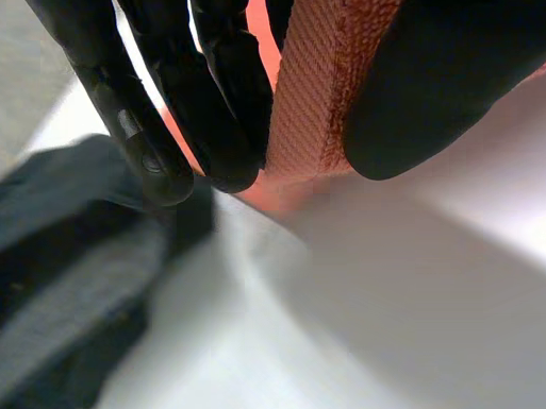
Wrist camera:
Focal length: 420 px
Please give distance of the surface at column 464, row 386 from the surface at column 259, row 201. I need it in mm. Reply in plain English.
149 mm
Please give distance of the surface at column 341, row 236 from the surface at column 27, row 99. I need it in mm. Reply in plain English.
646 mm
Please give distance of the surface at column 520, row 137 from the surface at column 323, row 361. I need it in mm. Reply in plain English.
149 mm
Is the camera more than 95 mm away from the surface at column 464, row 386?
yep
Of the surface at column 27, row 99 and the surface at column 273, row 378, which one is farther from the camera? Reply in plain English.
The surface at column 27, row 99 lies farther out.
How far into the scene is the surface at column 341, row 236, counting from the camera in mm? Reply in plain English.
Around 224 mm.
Find the distance between the surface at column 520, row 137 and the camera. I need it in mm. Reply in plain English.
Roughly 201 mm.
